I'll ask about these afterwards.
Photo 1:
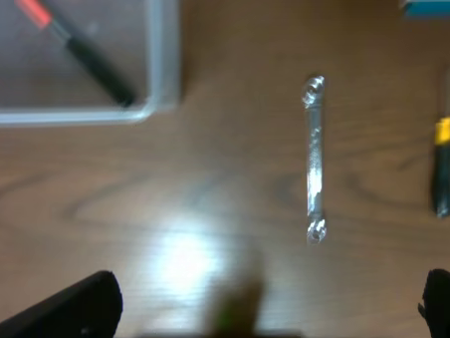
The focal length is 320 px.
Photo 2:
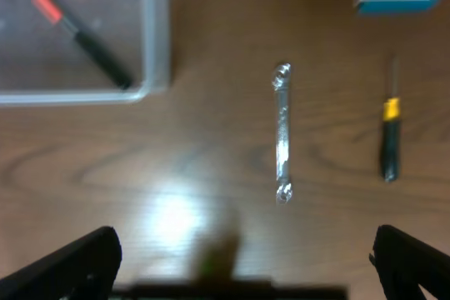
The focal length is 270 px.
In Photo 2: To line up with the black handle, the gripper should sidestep left.
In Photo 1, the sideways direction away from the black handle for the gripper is right.
